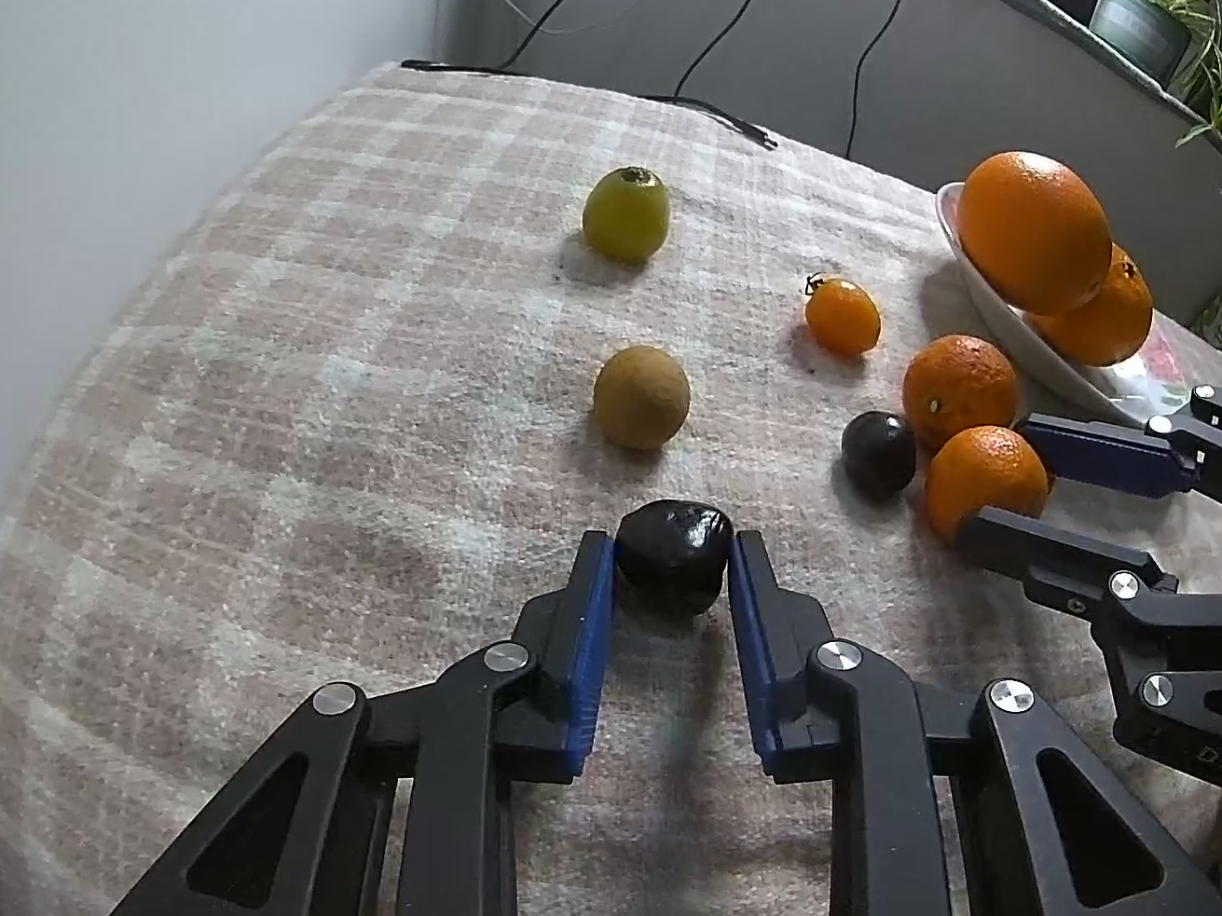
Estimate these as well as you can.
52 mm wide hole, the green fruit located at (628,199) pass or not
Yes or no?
yes
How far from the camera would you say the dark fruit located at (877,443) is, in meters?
Estimated at 0.156 m.
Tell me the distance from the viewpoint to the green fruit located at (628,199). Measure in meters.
That's 0.190 m.
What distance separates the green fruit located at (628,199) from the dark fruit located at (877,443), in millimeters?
I'd say 115 mm.
